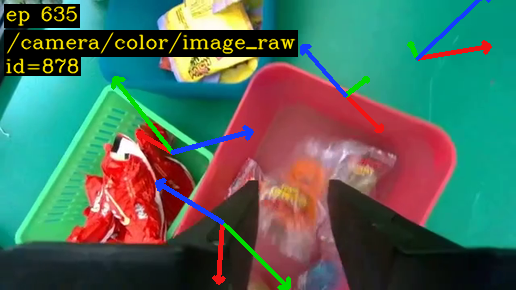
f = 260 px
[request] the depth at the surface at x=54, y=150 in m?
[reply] 0.282m
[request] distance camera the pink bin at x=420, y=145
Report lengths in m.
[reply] 0.160m
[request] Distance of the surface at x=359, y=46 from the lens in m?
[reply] 0.222m
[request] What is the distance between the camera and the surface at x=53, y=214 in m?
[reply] 0.221m
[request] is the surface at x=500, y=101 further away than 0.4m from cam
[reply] nope
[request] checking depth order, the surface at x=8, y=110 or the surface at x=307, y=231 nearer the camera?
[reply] the surface at x=307, y=231
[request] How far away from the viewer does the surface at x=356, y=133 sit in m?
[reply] 0.201m
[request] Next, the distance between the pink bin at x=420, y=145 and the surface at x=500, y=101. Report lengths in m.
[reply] 0.097m
